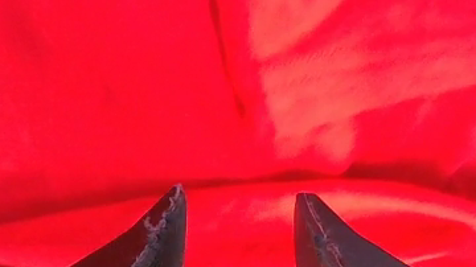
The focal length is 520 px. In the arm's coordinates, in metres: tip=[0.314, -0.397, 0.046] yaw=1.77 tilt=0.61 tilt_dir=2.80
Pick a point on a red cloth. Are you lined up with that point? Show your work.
Red cloth: at (93, 15)
Spot straight below the gripper: (217, 169)
Error right in the image ≈ -0.034 m
Error up in the image ≈ 0.052 m
Image right, in the arm's axes = (cos(yaw), sin(yaw)) = (cos(1.77), sin(1.77)) = (-0.198, 0.980)
Image up, in the arm's axes = (-sin(yaw), cos(yaw)) = (-0.980, -0.198)
Move = error right × image right + error up × image up = -0.034 × (-0.198, 0.980) + 0.052 × (-0.980, -0.198) = (-0.044, -0.044) m
Target = tip + move = (0.314, -0.397) + (-0.044, -0.044) = (0.270, -0.441) m
Distance to move = √((-0.044)² + (-0.044)²) = 0.062 m
Lined up (within 0.02 m)? 0.062 ≥ 0.02, so no
